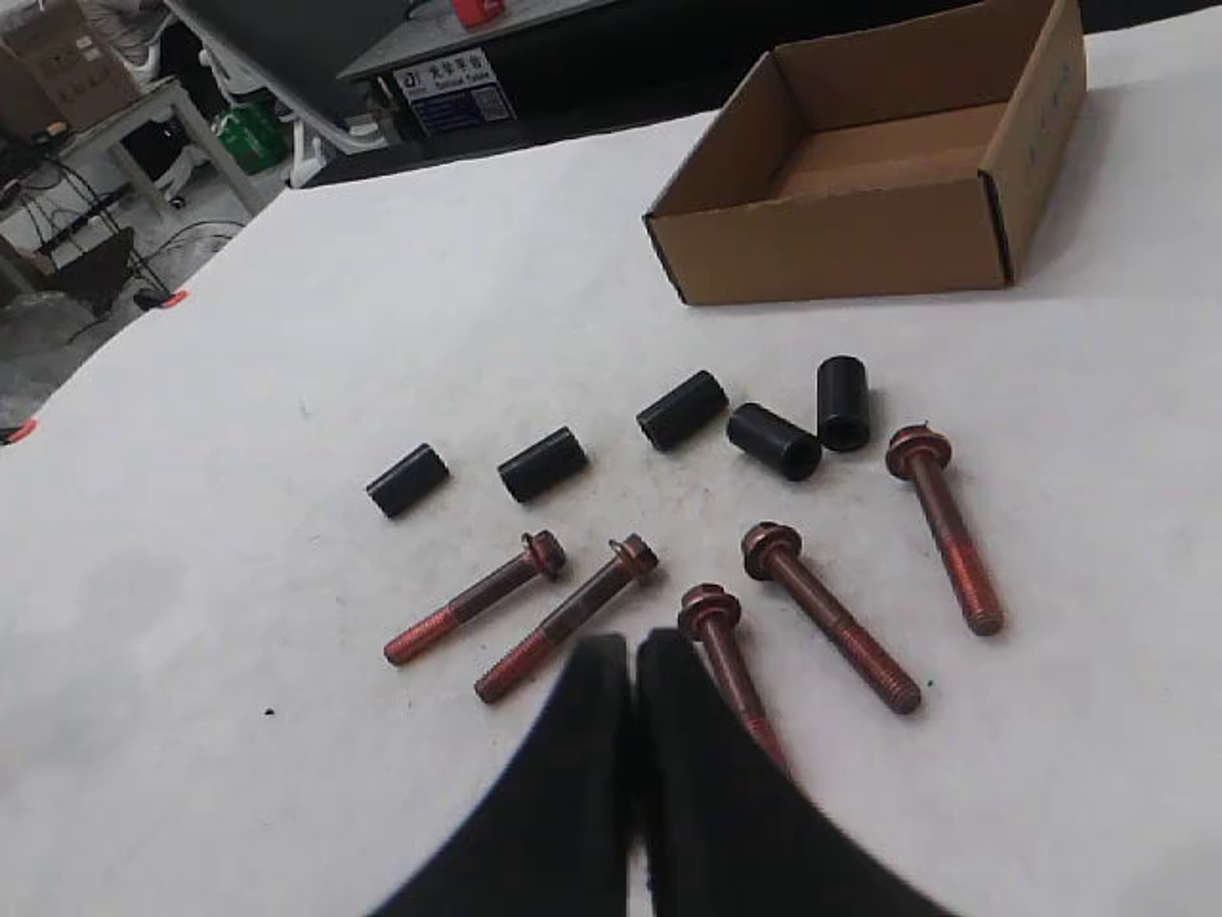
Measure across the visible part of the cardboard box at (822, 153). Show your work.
True size ≈ 16.8 cm
Endpoints: (684, 162), (1065, 139)
Size in the image = √((1065 - 684)² + (162 - 139)²) = 382 px
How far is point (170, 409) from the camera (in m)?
0.624
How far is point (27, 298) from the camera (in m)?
2.673
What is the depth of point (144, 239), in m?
2.968
